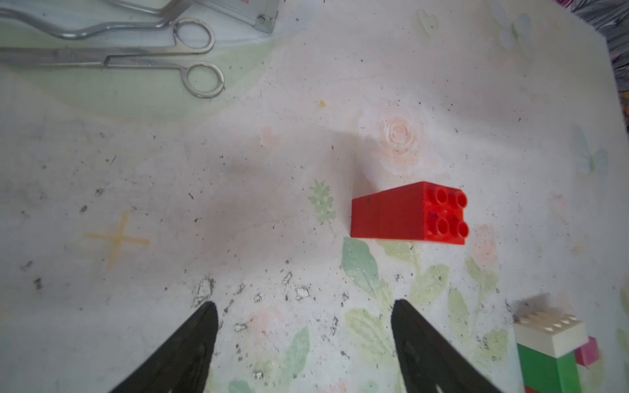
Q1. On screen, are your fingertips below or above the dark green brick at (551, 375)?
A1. In the photo, the fingertips are above the dark green brick at (551, 375).

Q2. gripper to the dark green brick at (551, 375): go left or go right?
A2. My answer: right.

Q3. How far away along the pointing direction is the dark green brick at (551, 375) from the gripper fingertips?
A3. The dark green brick at (551, 375) is 5.3 cm ahead.

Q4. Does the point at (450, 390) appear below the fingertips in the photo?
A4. Yes.

